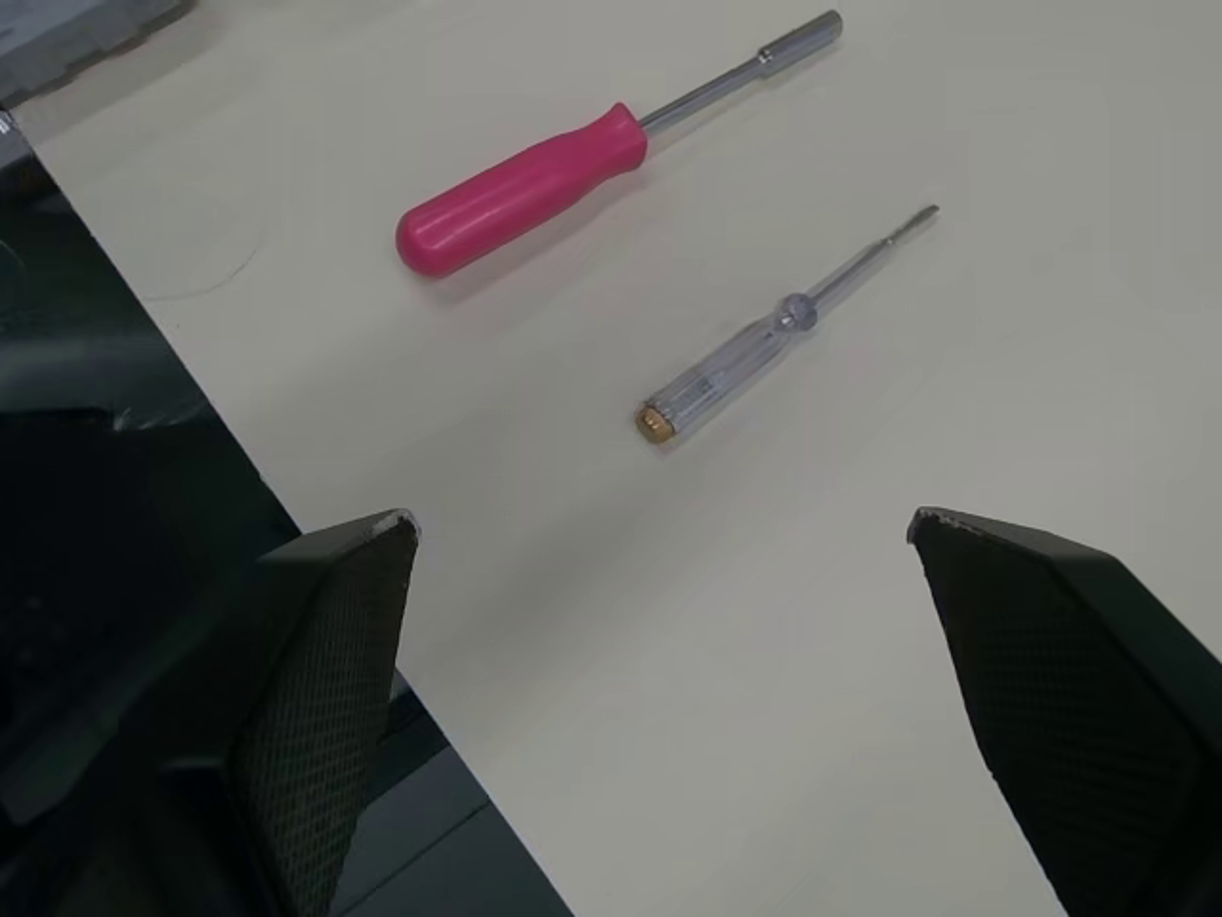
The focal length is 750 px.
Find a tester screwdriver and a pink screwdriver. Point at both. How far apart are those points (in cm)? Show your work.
Tester screwdriver: pixel (722, 373), depth ≈ 25.7 cm
Pink screwdriver: pixel (499, 205), depth ≈ 24.0 cm
Offset in the image plane ≈ 9.1 cm
Depth offset = 25.7 - 24.0 = 1.7 cm
Straight-line distance = √(offset in the image plane² + depth offset²) = √(9.1² + 1.7²) = 9.3 cm
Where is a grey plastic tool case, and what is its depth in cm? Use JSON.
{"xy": [52, 39], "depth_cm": 22.5}
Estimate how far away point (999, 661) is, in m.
0.084
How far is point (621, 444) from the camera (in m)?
0.252
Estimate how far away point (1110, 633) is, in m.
0.066
